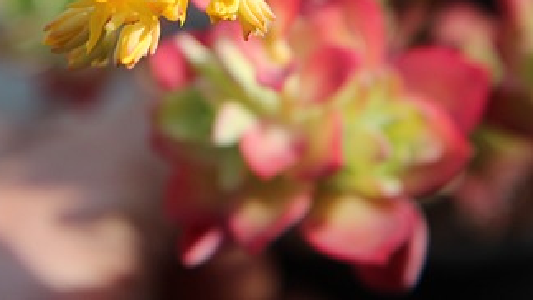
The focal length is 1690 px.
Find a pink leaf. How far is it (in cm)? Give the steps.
Pixel: (360, 228)
Edge pixels: (302, 228), (415, 228)
Span in pixels = 415 − 302 = 113 px
Actual span ≈ 1.4 cm
Distance from the camera = focal length × actual span ÷ span in pixels = 1690 × 1.4 ÷ 113 = 20.9 cm
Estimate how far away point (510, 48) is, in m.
0.23
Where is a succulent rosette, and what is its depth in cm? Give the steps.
Pixel: (314, 131)
Edge pixels: (155, 121), (469, 144)
Span in pixels = √((469 − 155)² + (144 − 121)²) = 315 px
Actual span ≈ 3.9 cm
Distance from the camera = focal length × actual span ÷ span in pixels = 1690 × 3.9 ÷ 315 = 20.9 cm
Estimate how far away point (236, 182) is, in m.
0.21
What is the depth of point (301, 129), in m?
0.21
